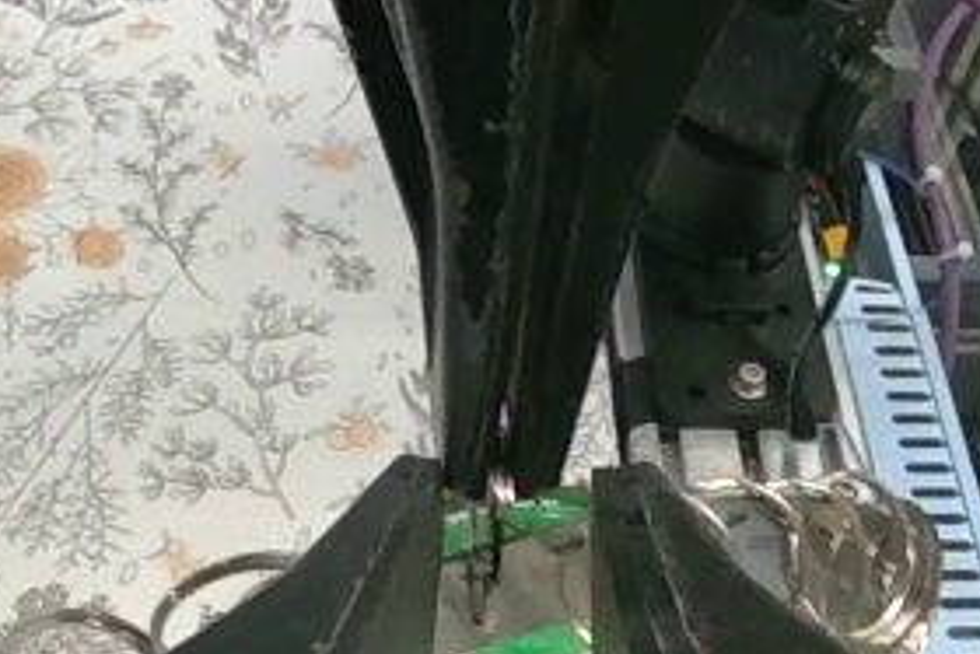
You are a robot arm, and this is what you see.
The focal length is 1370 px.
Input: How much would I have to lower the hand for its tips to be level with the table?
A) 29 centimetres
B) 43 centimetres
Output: A
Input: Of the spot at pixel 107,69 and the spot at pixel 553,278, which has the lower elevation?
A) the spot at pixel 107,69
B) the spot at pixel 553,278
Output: A
